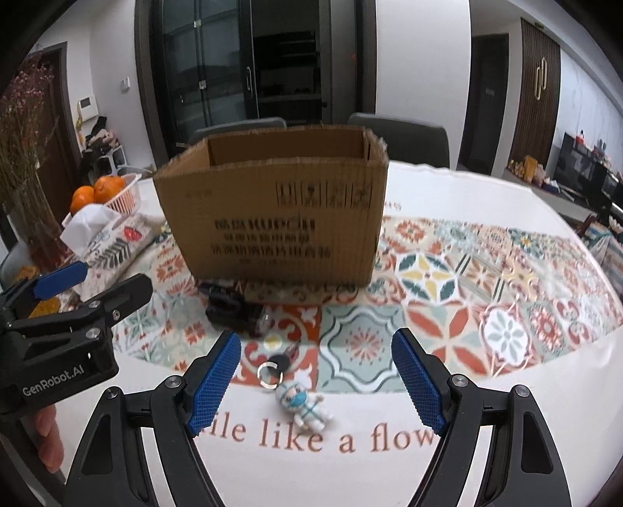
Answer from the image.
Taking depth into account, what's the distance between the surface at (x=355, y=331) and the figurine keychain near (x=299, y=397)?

approx. 9.4 cm

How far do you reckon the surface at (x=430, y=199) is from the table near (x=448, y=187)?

approx. 11.6 cm

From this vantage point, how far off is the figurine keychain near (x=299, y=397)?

approx. 16.6 cm

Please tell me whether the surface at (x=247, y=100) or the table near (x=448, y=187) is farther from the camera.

the surface at (x=247, y=100)

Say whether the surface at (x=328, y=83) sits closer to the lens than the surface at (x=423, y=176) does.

no

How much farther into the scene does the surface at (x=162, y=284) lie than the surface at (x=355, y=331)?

approx. 5.4 cm

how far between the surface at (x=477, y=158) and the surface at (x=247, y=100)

approx. 292.8 cm

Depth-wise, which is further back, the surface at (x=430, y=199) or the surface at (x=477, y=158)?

the surface at (x=477, y=158)

